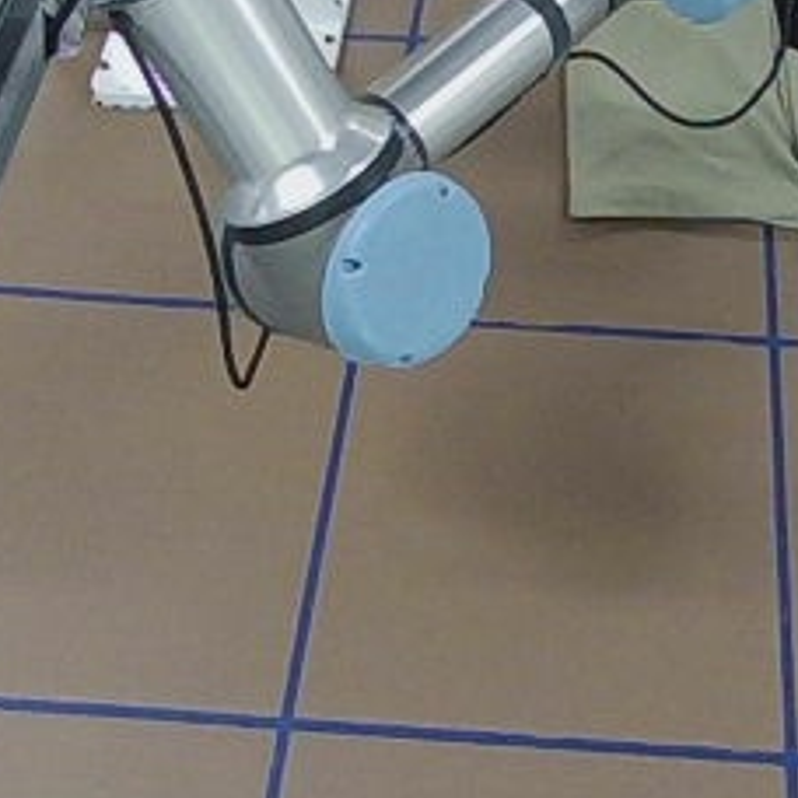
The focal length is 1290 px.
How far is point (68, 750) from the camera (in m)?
1.009
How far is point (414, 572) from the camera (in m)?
1.099
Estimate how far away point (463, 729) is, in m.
1.020
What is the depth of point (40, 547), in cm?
111.4
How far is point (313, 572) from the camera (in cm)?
109.9
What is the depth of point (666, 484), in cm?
114.8
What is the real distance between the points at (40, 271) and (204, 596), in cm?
40.9
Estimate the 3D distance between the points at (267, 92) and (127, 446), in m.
0.565
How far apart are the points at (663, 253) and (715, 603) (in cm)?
38.2
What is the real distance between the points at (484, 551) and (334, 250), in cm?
45.4
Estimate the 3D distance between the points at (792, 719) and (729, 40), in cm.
77.3
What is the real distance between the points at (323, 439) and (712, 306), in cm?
39.7
